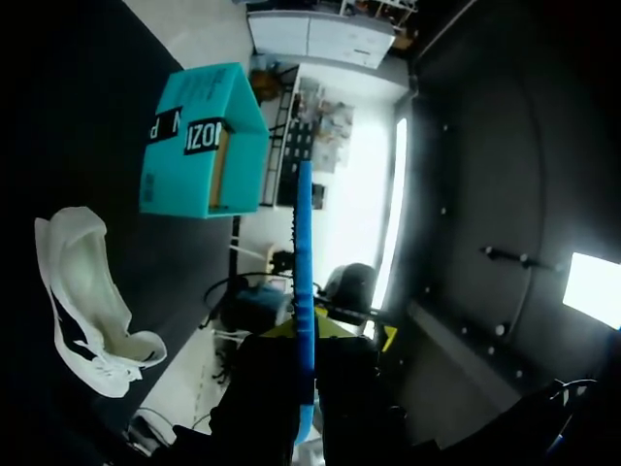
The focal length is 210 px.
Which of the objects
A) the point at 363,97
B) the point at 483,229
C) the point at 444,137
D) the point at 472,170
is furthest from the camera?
the point at 363,97

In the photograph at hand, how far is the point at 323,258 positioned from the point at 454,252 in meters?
2.08

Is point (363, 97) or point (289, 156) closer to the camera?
point (289, 156)

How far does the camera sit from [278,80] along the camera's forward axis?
260.3cm

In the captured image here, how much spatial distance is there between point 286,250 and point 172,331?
281.6 cm

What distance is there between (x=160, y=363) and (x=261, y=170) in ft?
2.15

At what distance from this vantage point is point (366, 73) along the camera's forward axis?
232.4cm

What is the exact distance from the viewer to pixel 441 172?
110.63 inches

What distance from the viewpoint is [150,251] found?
326 mm

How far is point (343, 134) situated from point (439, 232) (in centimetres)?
226.1

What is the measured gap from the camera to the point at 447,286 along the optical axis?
8.243 ft

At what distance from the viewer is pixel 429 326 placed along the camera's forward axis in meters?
2.32

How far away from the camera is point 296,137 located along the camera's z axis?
2.67 m

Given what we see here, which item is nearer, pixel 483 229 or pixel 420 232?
pixel 483 229

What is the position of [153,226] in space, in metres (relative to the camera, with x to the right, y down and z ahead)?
(-0.321, -0.024, 0.329)

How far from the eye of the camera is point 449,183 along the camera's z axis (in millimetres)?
2648

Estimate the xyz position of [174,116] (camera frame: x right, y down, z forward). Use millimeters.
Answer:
(-233, -207, 246)
